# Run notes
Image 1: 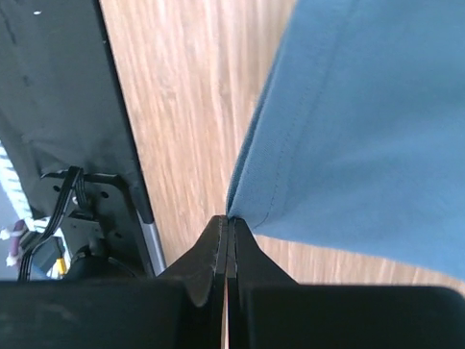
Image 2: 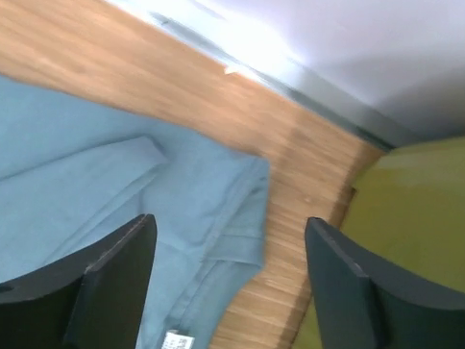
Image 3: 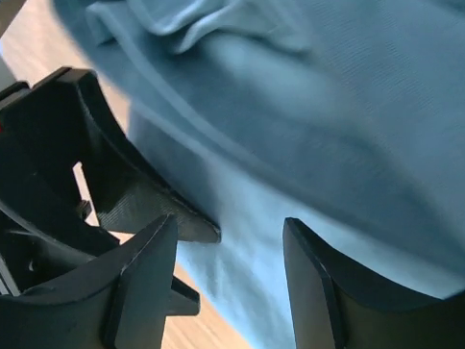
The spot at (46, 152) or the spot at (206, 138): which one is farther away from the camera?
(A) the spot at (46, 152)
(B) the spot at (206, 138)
A
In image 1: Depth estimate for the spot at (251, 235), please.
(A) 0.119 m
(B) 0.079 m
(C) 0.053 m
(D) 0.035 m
A
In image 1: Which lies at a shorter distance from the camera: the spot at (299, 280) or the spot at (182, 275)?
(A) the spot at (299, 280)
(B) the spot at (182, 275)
B
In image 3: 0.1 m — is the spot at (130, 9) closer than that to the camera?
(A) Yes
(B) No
B
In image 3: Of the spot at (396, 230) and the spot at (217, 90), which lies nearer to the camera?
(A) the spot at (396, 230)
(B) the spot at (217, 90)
A
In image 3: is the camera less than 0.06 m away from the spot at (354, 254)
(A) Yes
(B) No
B
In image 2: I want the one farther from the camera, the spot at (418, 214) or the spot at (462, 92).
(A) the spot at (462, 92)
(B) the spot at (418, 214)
A
